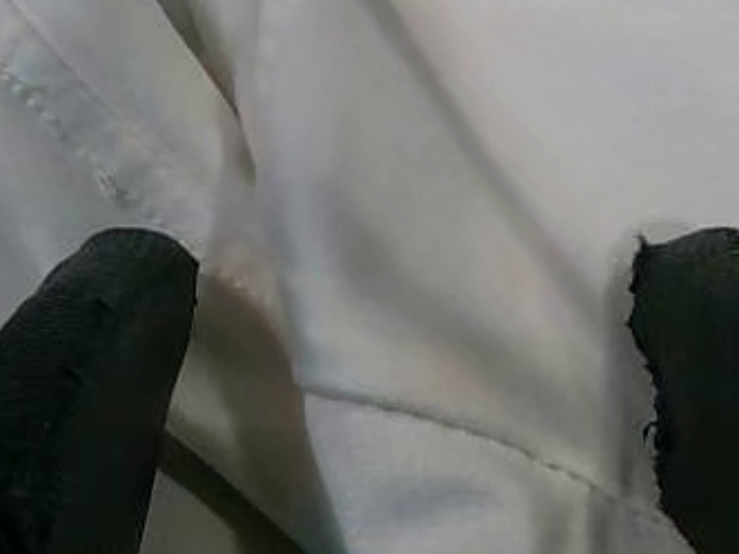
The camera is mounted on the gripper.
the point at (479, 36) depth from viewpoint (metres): 0.116
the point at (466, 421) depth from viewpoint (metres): 0.093
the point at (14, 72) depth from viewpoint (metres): 0.109
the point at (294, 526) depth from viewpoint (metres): 0.098
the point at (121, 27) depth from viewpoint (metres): 0.107
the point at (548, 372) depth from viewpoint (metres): 0.098
